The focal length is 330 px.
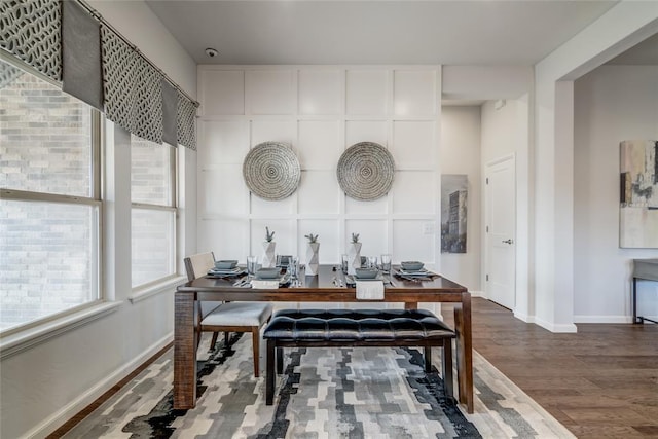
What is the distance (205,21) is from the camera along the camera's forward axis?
2818mm

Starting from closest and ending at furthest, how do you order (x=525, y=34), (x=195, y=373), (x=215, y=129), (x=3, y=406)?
(x=3, y=406) < (x=195, y=373) < (x=525, y=34) < (x=215, y=129)

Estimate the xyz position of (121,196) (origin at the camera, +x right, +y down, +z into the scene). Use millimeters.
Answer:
(-1469, -160, 2328)

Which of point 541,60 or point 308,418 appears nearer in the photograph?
point 308,418

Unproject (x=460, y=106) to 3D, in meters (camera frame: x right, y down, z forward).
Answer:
(1.93, -1.67, 4.84)

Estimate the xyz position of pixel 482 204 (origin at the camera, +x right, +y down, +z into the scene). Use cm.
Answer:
(226, -23, 482)

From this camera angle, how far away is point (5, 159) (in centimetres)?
158

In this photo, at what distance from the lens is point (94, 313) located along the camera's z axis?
202 cm

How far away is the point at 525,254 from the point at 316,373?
277 cm

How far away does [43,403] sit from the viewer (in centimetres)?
169

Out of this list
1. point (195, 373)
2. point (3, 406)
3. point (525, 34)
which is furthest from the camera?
point (525, 34)

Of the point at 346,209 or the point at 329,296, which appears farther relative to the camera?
the point at 346,209

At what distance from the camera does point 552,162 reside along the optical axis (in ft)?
11.2

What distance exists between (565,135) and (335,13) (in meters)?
2.62

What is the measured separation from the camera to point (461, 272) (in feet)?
16.0

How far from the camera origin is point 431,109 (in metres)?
3.61

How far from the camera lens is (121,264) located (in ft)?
7.64

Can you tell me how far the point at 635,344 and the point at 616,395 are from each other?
1.28m

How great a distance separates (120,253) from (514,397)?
2.81 metres

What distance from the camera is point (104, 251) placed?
7.32 ft

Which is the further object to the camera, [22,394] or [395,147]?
[395,147]

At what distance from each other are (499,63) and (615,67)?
1.34m

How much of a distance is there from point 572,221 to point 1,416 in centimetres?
452
